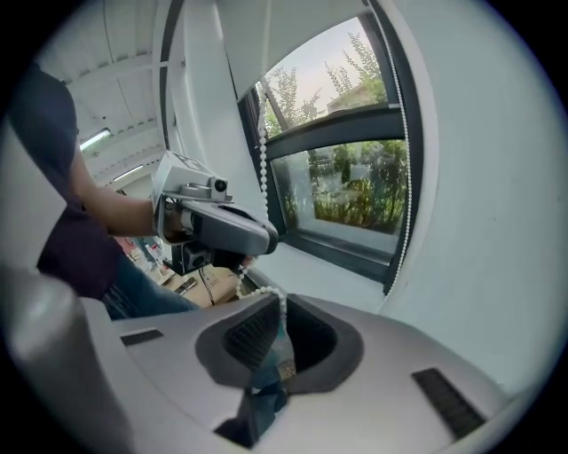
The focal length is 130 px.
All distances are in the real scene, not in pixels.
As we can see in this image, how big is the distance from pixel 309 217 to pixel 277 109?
29.38 inches

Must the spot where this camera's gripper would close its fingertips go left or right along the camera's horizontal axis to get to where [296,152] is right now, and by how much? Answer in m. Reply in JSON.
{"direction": "right", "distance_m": 0.056}

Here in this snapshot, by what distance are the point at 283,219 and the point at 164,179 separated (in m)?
0.885

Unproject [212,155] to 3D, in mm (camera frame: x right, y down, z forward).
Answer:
(-375, -375, 588)

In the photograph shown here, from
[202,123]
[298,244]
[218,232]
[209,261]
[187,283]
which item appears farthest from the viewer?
[298,244]

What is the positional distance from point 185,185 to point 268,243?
121 mm

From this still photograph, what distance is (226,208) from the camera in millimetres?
162

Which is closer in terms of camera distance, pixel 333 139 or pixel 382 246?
pixel 333 139

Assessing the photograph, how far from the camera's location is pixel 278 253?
2.884 ft

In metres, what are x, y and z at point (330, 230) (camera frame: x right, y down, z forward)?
(0.294, 0.017, 0.850)

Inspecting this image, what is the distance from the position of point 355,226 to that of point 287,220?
0.488 m

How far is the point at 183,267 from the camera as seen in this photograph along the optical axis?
14.5 cm

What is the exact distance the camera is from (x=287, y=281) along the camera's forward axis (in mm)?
677

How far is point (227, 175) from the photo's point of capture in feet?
2.189

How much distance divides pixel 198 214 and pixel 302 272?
66.5 cm

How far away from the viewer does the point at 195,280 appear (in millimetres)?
615

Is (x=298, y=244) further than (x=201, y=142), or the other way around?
(x=298, y=244)

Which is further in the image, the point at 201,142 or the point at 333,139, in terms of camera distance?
the point at 201,142

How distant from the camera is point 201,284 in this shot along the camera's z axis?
0.589m

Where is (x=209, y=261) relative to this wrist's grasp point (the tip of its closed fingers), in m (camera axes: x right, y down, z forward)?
(-0.102, -0.006, 0.068)

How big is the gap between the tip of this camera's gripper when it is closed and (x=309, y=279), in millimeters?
596

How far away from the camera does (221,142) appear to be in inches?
23.40

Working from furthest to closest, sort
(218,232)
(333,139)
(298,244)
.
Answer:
1. (298,244)
2. (333,139)
3. (218,232)

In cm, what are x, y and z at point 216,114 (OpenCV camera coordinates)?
(-36.2, -59.3, 52.5)

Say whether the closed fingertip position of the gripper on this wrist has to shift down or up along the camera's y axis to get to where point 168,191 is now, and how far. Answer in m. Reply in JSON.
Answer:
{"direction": "up", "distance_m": 0.094}

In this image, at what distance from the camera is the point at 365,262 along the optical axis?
608 mm

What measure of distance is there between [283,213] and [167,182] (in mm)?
869
